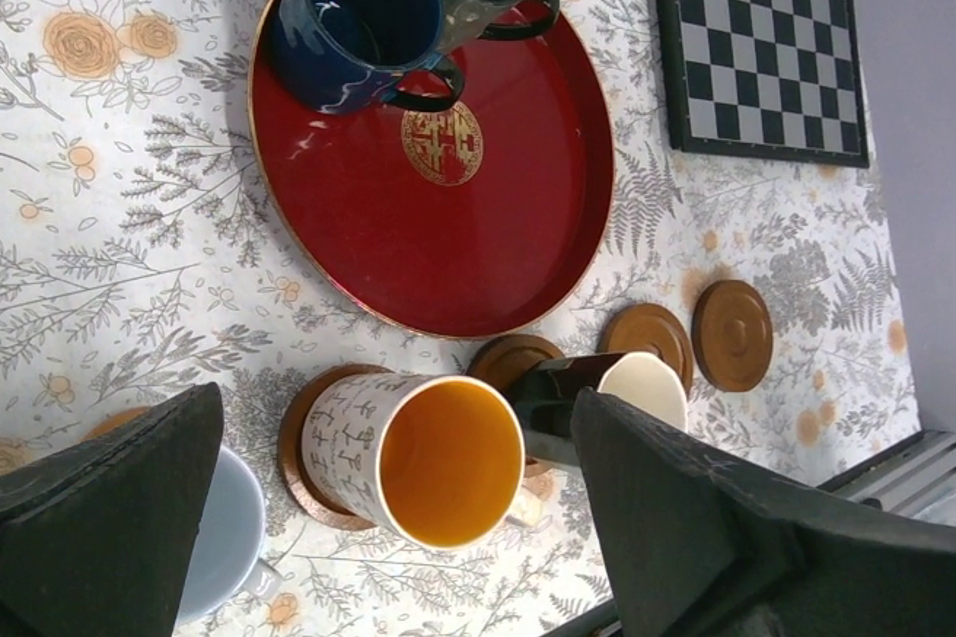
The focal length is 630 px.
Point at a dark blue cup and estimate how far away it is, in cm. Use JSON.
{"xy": [356, 19], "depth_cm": 43.2}
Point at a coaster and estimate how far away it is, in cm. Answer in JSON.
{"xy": [733, 328], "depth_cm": 60.5}
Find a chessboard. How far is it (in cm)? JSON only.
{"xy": [754, 26], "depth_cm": 62.5}
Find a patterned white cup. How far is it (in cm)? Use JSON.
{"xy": [411, 438], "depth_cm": 40.6}
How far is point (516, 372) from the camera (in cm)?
47.7
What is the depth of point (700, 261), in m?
0.600
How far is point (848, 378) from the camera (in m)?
0.707
